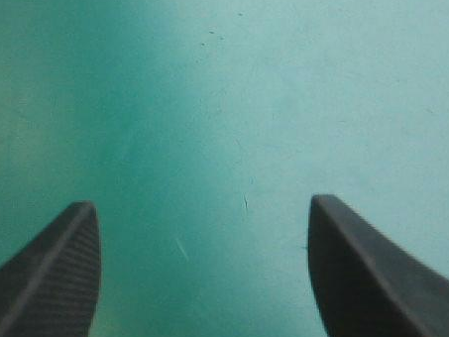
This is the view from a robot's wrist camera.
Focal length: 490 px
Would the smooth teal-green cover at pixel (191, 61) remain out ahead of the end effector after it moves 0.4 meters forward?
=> No.
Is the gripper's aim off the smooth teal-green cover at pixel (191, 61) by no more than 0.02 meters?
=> No.
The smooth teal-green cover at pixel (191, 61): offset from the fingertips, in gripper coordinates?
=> 0.003 meters left, 0.038 meters down and 0.287 meters forward.
